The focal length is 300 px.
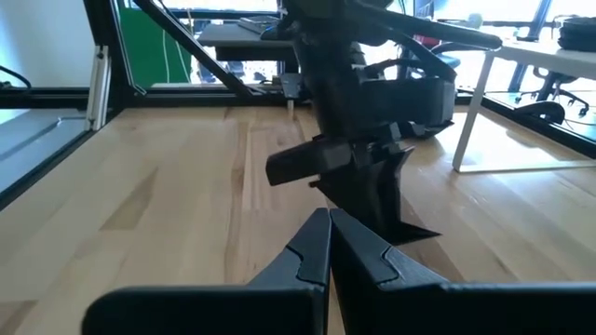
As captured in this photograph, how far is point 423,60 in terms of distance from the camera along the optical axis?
0.718ft

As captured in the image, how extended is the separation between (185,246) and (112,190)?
0.132 metres

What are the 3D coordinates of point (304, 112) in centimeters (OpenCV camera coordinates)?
(0.3, -10.7, 56.6)

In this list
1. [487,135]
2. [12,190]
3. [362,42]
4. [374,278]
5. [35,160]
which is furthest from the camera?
[487,135]

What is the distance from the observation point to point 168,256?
9.59 inches

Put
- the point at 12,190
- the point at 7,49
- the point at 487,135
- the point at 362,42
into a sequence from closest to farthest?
the point at 362,42 → the point at 12,190 → the point at 487,135 → the point at 7,49

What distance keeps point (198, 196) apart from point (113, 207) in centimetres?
8.2

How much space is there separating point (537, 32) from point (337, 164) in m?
4.426

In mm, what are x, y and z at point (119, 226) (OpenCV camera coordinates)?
(-167, 53, 272)

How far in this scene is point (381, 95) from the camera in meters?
0.223

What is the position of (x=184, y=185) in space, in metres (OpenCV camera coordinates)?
(-0.133, 0.019, 0.336)

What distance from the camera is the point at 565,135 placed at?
1.594ft

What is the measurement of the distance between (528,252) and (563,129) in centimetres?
35.8

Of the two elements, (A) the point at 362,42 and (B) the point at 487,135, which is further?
(B) the point at 487,135

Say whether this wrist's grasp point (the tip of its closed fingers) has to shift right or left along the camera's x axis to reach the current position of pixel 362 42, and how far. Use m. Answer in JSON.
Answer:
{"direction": "right", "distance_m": 0.030}

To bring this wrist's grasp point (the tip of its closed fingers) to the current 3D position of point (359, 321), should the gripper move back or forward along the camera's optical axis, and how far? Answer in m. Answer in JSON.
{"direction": "back", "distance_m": 0.040}

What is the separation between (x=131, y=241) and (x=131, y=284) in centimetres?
4.8

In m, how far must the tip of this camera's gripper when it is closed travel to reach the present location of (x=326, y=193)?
0.141

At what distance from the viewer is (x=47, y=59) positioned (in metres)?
2.494

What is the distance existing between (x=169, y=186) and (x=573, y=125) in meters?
0.656

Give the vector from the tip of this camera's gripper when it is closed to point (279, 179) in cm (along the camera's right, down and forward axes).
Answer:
(-2.6, -1.2, 8.7)

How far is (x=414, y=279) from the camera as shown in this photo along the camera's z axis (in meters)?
0.059

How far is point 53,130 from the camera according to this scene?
448mm

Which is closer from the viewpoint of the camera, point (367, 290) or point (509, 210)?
point (367, 290)

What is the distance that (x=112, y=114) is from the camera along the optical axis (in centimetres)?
51.3

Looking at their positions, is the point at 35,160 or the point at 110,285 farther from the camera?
the point at 35,160

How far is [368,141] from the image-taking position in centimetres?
23.0
